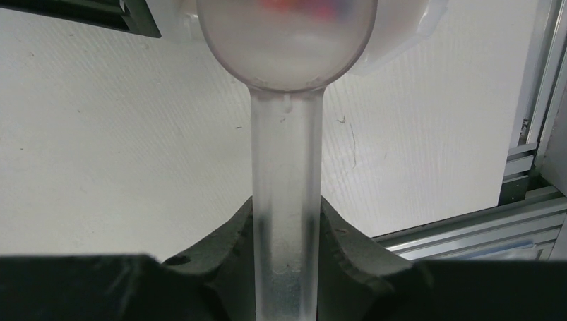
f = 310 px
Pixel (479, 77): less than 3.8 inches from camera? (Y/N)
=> N.
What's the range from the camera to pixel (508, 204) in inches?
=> 13.9
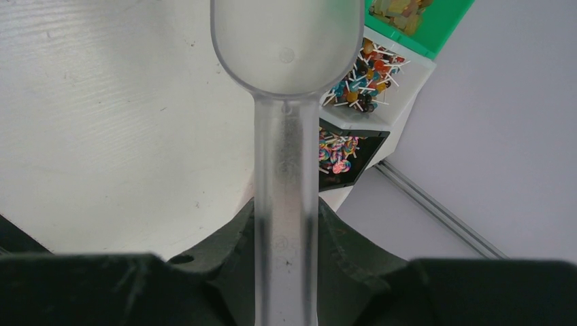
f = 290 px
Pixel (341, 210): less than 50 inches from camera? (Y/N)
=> Y.
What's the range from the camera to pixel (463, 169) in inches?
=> 24.9
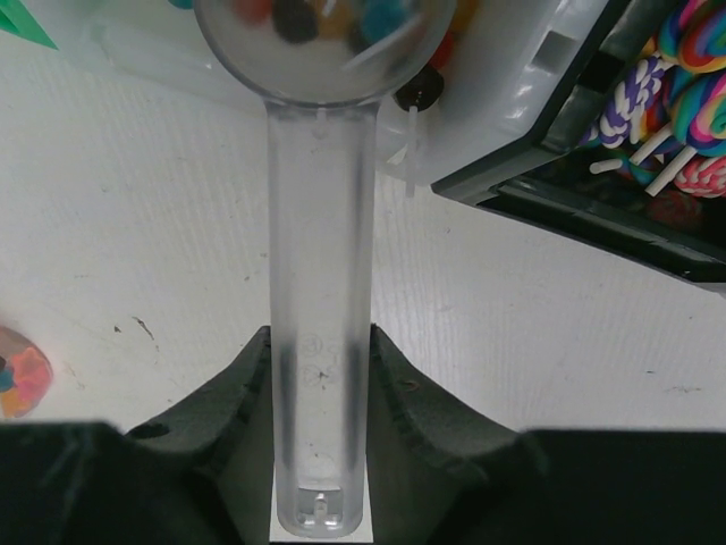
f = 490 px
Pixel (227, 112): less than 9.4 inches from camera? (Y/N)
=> Y.
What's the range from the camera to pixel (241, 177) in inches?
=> 8.1
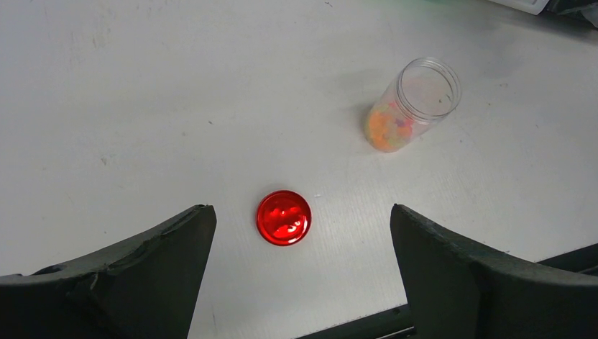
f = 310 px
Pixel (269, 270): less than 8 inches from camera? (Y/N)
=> N.
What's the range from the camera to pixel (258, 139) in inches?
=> 15.6
